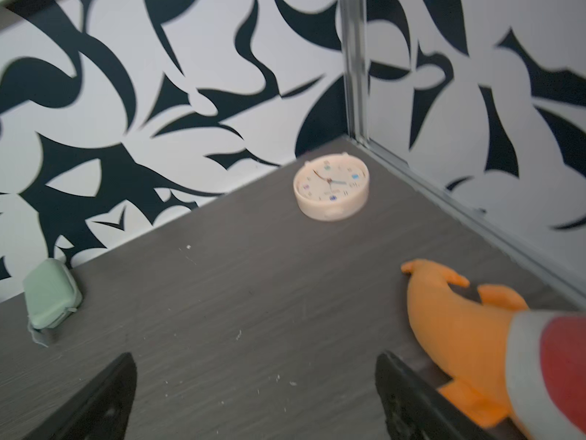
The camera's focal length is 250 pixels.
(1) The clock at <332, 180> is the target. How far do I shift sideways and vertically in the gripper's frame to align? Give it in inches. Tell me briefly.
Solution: Go 4.5 inches right and 1.7 inches down.
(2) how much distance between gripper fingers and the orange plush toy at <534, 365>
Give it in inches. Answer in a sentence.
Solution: Measured from the fingertips, the orange plush toy at <534, 365> is 7.6 inches away.
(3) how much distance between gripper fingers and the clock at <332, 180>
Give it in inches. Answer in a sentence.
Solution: Measured from the fingertips, the clock at <332, 180> is 14.5 inches away.
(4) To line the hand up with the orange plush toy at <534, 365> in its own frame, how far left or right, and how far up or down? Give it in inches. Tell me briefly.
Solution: Move the gripper 7.0 inches right and 2.5 inches down.
